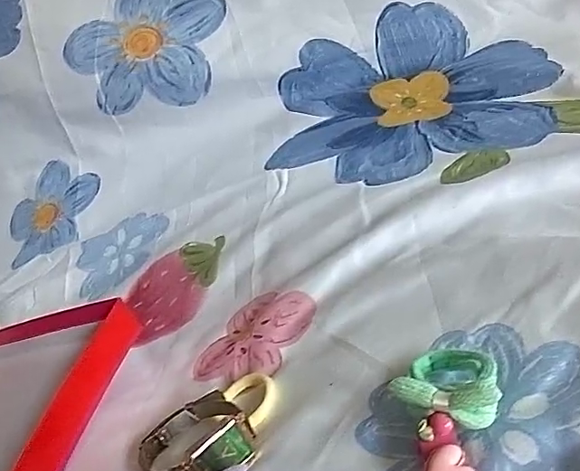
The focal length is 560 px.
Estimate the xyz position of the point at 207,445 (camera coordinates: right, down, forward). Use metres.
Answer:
(-0.037, 0.090, 0.229)

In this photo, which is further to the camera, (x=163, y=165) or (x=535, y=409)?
(x=163, y=165)

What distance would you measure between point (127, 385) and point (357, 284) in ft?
0.510

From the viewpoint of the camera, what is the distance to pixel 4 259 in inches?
24.44

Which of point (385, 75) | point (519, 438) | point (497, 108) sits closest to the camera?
point (519, 438)

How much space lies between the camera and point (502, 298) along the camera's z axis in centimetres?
24.7

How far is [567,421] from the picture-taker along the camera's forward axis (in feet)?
0.587

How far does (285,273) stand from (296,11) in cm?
32.0

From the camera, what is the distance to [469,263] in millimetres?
279

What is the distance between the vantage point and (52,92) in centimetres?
57.9

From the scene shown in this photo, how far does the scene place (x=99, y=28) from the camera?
0.557 meters

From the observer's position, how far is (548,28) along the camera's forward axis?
484mm

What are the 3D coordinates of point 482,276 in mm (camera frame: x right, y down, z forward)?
(95, 17, 266)

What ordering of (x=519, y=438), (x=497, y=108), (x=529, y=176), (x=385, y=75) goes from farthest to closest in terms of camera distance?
(x=385, y=75) > (x=497, y=108) > (x=529, y=176) > (x=519, y=438)

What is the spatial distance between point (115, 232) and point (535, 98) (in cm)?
40.5

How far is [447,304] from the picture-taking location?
0.262 meters

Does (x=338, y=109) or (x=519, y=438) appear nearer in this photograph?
(x=519, y=438)

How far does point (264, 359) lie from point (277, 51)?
36.3 cm

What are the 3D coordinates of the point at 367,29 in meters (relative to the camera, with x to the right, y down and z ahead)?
(0.072, -0.212, 0.532)

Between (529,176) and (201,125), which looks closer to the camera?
(529,176)

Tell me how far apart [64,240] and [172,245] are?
0.183m

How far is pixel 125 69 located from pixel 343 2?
23.1cm

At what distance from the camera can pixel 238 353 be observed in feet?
1.010
